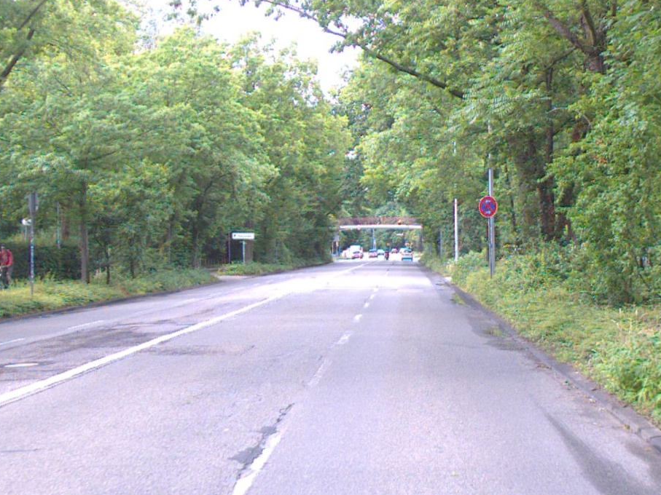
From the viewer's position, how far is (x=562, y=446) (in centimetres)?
910

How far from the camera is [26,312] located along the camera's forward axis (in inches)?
1290

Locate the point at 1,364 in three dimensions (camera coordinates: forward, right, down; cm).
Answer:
(1673, -454, 155)

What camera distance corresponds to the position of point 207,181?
6328 centimetres

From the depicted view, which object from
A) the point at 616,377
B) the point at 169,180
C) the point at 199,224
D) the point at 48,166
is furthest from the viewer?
the point at 199,224

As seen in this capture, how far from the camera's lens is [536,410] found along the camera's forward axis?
36.2 ft

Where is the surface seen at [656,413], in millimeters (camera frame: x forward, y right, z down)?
(10062, 2837, 1379)

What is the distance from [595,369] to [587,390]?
2.62ft

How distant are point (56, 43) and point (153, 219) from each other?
17585 mm

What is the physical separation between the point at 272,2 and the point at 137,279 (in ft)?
46.8

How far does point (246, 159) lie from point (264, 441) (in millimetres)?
58775

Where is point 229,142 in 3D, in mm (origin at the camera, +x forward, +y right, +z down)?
(56880, -4757, -4792)

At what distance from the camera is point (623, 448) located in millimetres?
8861

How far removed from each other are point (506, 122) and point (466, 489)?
68.8ft

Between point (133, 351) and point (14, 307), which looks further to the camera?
point (14, 307)

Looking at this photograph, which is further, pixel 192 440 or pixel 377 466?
pixel 192 440

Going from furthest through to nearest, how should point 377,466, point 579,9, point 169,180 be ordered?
1. point 169,180
2. point 579,9
3. point 377,466

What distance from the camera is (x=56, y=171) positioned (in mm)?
40346

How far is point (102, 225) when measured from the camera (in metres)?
45.4

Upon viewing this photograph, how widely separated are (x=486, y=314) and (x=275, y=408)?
53.6ft

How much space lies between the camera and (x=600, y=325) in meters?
16.3

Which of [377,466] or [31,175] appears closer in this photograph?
[377,466]

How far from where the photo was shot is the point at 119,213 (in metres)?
46.6
